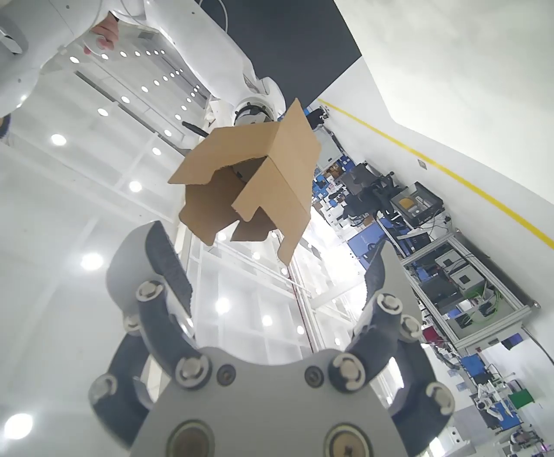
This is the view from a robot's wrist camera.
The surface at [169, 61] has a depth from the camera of 7.88 m.
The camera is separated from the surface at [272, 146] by 0.18 m.
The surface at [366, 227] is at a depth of 7.01 m.
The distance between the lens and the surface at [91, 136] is 6.18 m.
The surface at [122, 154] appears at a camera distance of 6.82 m.
